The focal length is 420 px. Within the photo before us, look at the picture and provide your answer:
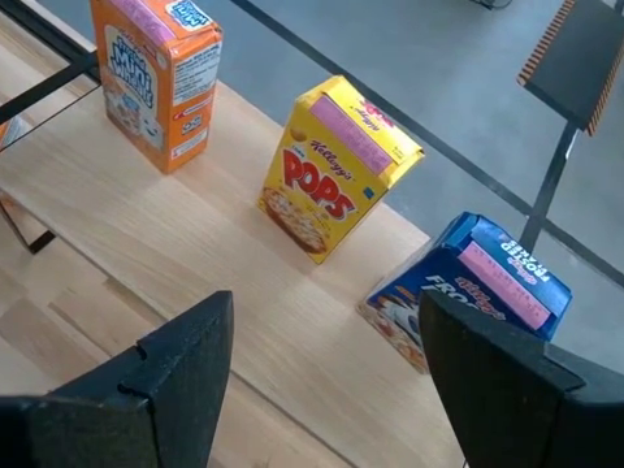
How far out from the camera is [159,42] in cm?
22.6

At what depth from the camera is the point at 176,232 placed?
1.013 ft

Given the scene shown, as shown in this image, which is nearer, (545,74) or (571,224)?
(571,224)

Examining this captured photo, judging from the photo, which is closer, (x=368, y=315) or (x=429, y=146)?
(x=368, y=315)

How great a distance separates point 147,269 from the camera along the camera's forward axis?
0.291m

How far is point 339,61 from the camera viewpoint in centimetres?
199.2

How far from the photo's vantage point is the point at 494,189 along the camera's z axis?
76.32 inches

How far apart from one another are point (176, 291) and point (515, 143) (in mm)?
2197

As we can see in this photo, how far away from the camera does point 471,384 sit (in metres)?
0.082

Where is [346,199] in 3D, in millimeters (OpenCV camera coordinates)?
(21, -21, 262)

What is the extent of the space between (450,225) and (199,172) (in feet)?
0.648

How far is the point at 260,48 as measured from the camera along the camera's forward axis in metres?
1.868

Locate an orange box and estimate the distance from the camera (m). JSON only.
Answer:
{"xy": [156, 78], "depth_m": 0.249}

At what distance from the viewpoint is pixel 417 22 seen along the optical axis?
92.03 inches

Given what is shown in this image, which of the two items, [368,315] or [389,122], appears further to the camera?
[368,315]

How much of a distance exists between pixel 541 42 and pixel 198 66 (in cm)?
300.4

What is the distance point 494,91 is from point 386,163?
2.350m

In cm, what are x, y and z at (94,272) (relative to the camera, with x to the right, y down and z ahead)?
(-22.3, 3.9, 41.8)
